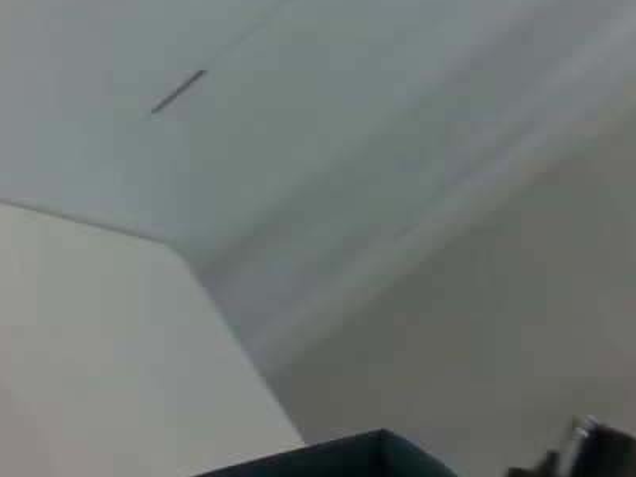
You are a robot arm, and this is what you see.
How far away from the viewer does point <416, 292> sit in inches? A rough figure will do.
About 61 inches.
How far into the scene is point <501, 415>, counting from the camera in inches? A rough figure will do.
About 60 inches.
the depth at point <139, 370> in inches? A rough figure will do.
About 24 inches.
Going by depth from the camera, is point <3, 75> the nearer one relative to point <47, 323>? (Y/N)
Y.
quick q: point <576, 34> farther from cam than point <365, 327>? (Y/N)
N.
